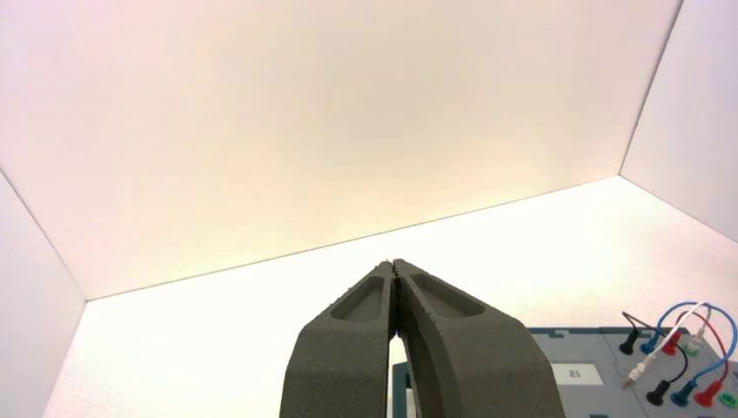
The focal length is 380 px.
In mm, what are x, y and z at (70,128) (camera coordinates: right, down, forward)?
(-387, -106, 484)

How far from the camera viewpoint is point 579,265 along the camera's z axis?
0.601 m

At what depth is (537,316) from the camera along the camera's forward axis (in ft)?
1.733

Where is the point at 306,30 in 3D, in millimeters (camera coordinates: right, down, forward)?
(-82, -242, 505)

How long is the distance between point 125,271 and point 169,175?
0.194m

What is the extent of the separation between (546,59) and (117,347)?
81.1 cm

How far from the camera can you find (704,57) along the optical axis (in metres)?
0.628

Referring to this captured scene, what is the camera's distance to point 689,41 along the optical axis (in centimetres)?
64.5

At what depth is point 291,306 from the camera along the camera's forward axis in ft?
1.904

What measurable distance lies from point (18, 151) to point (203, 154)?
0.222m

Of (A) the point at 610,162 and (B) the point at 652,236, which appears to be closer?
(B) the point at 652,236

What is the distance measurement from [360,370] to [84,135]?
0.579m

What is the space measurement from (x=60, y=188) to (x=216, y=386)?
34.9 cm

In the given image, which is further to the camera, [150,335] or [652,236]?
[652,236]

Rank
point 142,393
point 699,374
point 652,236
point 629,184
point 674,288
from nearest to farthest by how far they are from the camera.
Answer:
1. point 699,374
2. point 142,393
3. point 674,288
4. point 652,236
5. point 629,184

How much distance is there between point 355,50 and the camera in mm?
536

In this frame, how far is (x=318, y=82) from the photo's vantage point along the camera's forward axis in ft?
1.781

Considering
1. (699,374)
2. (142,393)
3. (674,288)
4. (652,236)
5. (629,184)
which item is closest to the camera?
(699,374)

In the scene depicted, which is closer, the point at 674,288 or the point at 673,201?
the point at 674,288

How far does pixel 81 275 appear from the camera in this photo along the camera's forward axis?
0.597m

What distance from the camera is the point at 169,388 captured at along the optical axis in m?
0.483

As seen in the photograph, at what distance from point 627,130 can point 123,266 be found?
3.191ft

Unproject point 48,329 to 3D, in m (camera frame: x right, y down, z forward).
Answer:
(-0.439, 0.164, 0.512)
